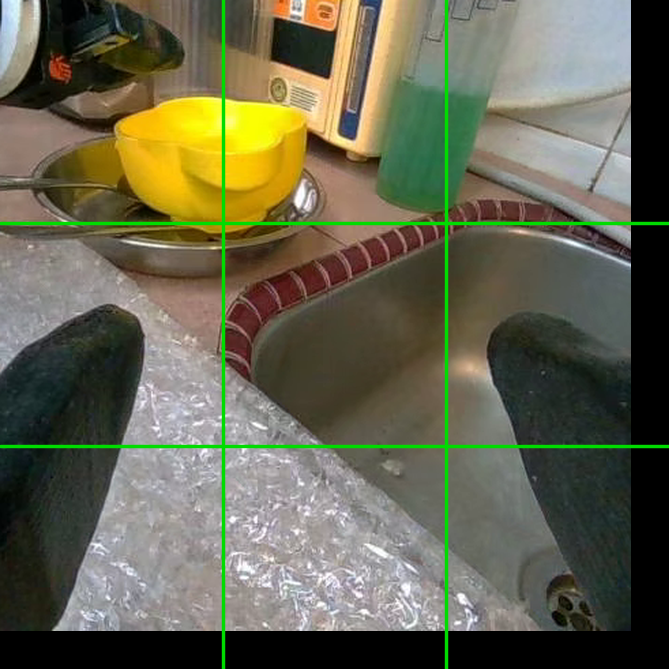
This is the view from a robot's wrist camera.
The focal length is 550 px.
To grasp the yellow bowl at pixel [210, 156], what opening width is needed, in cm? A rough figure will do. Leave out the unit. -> 10
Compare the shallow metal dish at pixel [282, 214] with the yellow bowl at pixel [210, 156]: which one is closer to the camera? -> yellow bowl
